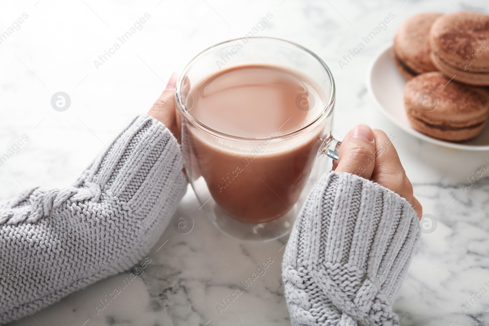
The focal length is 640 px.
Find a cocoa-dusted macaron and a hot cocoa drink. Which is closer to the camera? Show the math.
Cocoa-dusted macaron: at (414, 45), depth ≈ 44.2 cm
Hot cocoa drink: at (258, 132), depth ≈ 33.4 cm
Compare the depths: 33.4 < 44.2
Closer: hot cocoa drink
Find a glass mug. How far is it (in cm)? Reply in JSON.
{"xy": [256, 163], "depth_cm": 33.2}
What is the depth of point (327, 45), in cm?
48.6
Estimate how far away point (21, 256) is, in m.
0.319
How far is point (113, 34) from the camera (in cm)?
50.3
